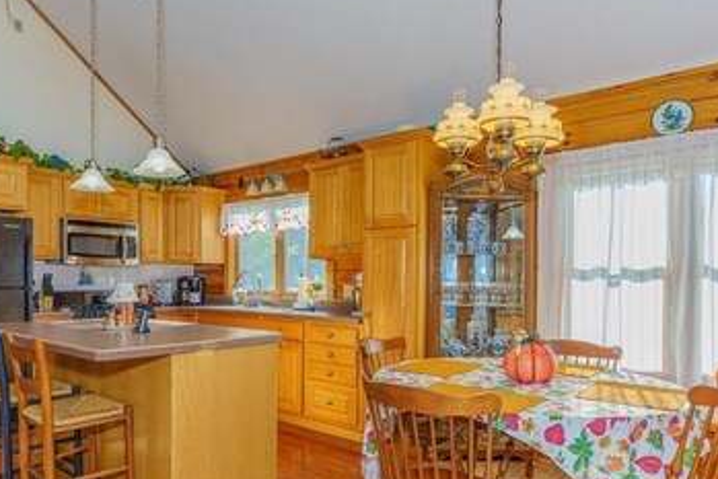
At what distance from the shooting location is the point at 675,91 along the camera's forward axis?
3.52 metres

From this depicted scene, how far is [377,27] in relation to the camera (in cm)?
387

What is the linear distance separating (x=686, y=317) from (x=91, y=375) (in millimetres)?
3387

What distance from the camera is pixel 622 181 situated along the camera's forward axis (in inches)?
141

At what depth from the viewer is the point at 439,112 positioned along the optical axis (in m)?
4.34

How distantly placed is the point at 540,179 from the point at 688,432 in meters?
2.25

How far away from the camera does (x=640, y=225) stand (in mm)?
3524

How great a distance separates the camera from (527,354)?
2345mm

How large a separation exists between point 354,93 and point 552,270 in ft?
6.66

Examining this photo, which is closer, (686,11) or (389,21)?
(686,11)

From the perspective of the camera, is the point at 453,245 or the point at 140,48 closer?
the point at 453,245

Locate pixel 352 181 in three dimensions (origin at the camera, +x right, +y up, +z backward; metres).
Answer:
(-0.08, 0.45, -4.52)

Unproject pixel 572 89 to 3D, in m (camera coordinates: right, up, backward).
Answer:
(1.36, 0.96, -3.82)

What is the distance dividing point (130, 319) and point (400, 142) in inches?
87.0

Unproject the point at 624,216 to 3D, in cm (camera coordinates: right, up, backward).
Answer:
(160, 12, -357)

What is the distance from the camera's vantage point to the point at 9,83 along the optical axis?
4.85 meters

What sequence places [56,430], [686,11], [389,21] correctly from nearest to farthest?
[56,430] → [686,11] → [389,21]

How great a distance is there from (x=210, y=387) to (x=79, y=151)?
4051 millimetres

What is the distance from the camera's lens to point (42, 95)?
5103mm

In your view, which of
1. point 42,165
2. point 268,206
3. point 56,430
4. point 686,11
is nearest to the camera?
point 56,430

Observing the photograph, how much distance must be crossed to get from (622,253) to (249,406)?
97.6 inches

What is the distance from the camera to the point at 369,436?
7.28 feet

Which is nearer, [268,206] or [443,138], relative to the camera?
[443,138]
